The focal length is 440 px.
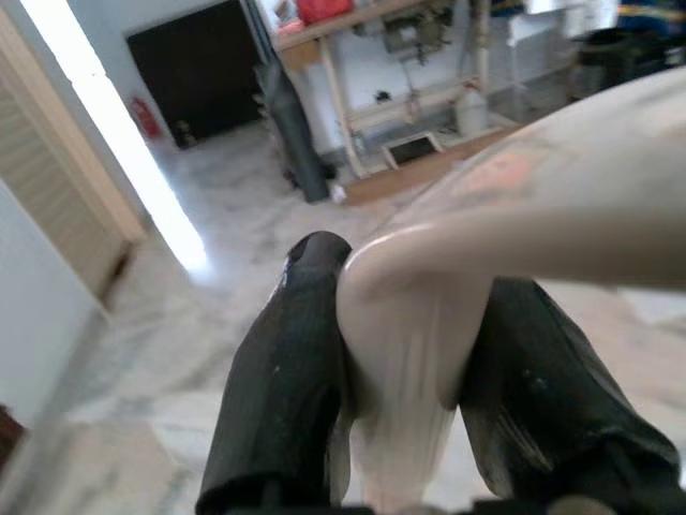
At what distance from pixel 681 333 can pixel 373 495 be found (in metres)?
1.112

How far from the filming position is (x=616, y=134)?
58mm

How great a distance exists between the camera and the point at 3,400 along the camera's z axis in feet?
3.525

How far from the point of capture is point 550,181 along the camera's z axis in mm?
60

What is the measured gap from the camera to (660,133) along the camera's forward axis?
0.055m

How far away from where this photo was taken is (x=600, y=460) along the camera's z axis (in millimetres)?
66

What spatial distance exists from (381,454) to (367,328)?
40mm

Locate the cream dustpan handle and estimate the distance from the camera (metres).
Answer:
(428, 312), 0.059 metres

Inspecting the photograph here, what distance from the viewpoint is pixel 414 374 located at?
0.066 m

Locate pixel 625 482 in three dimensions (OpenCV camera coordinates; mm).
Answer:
(42, 35, 63)

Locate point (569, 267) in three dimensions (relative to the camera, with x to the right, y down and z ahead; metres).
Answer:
(0.032, 0.003, 0.061)

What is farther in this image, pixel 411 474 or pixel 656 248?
pixel 411 474

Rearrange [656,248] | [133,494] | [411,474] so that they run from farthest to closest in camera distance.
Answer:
[133,494] → [411,474] → [656,248]

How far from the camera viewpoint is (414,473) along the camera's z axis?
0.096 metres

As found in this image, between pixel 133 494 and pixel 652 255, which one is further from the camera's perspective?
pixel 133 494

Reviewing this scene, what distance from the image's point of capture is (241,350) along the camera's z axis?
66mm

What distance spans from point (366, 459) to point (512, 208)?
6.2 centimetres

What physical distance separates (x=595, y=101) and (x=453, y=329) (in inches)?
1.65
